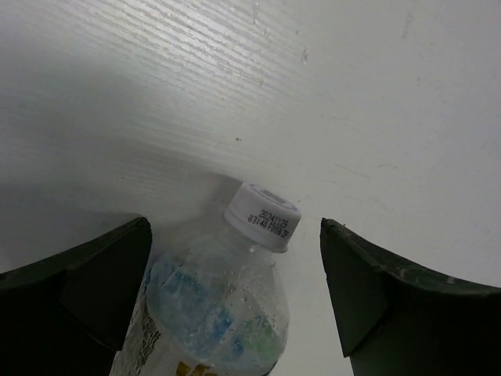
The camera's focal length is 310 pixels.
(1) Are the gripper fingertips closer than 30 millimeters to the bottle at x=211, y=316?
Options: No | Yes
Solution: No
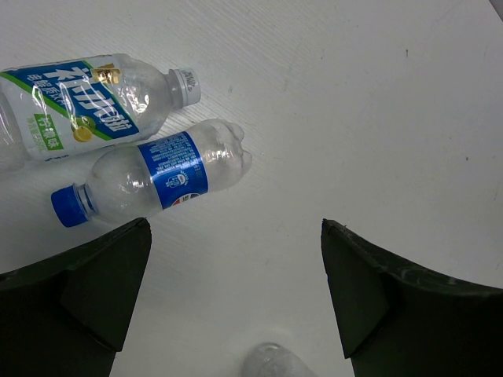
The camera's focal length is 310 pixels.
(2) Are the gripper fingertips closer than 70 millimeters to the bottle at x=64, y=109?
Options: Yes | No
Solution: No
